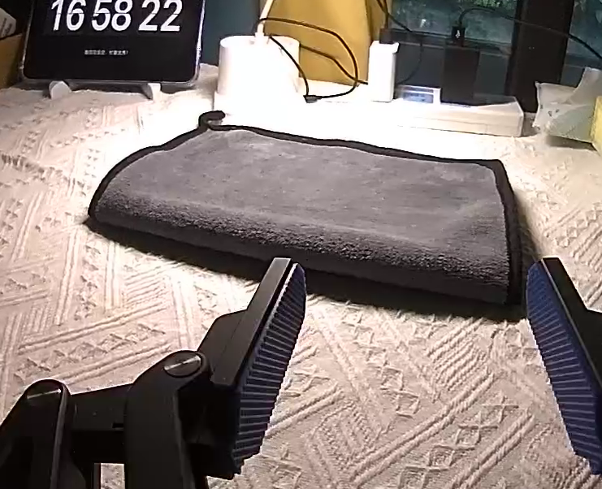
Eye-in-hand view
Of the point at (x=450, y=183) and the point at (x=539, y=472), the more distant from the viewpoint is the point at (x=450, y=183).
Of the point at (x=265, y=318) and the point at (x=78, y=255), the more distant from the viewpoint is the point at (x=78, y=255).
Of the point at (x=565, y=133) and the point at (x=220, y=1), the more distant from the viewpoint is the point at (x=220, y=1).
